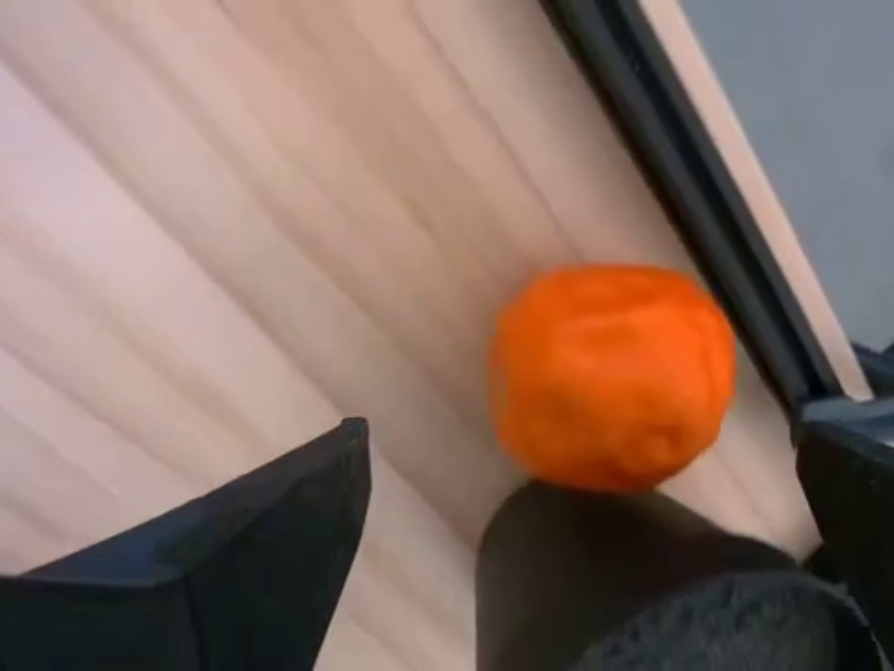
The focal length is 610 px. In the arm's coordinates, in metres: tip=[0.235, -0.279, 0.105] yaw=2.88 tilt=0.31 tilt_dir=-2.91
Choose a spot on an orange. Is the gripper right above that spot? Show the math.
Orange: at (613, 345)
Going straight down, the gripper lands at: (510, 357)
Offset right in the picture ≈ 0.024 m
Offset up in the picture ≈ 0.005 m
Picture right, in the arm's axes = (cos(yaw), sin(yaw)) = (cos(2.88), sin(2.88)) = (-0.966, 0.259)
Picture up, in the arm's axes = (-sin(yaw), cos(yaw)) = (-0.259, -0.966)
Move = offset right * picture right + offset up * picture up = 0.024 * (-0.966, 0.259) + 0.005 * (-0.259, -0.966) = (-0.024, 0.001) m
New position = tip + move = (0.235, -0.279) + (-0.024, 0.001) = (0.211, -0.278) m
Length of the move = sqrt((-0.024)^2 + 0.001^2) = 0.024 m
Lined up (within 0.02 m)? 0.024 >= 0.02, so no
